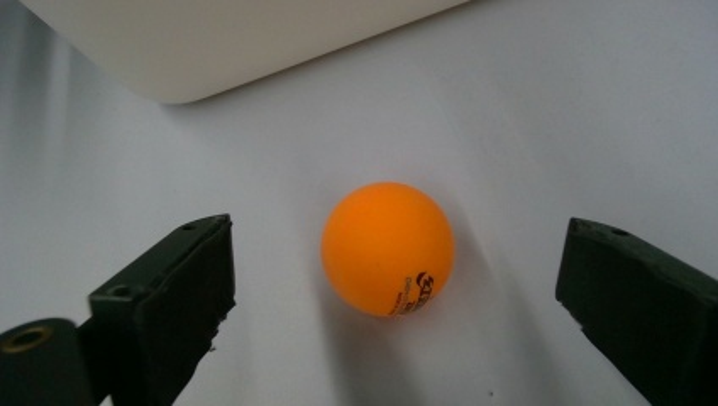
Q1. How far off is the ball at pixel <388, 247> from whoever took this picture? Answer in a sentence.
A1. The distance from the camera to the ball at pixel <388, 247> is 9.8 cm.

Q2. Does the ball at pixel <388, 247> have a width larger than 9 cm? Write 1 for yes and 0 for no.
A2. 0

